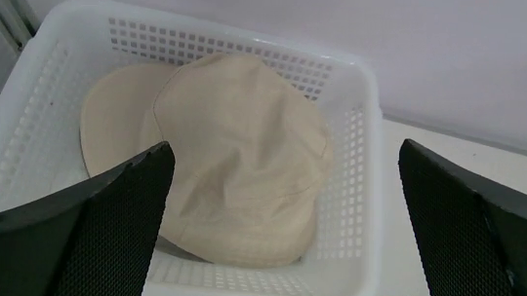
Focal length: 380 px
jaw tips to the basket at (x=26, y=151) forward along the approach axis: 10.3 centimeters
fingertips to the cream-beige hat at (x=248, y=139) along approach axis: 8.9 centimeters
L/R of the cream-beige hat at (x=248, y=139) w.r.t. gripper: left
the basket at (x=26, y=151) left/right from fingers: left: 23.5 centimeters
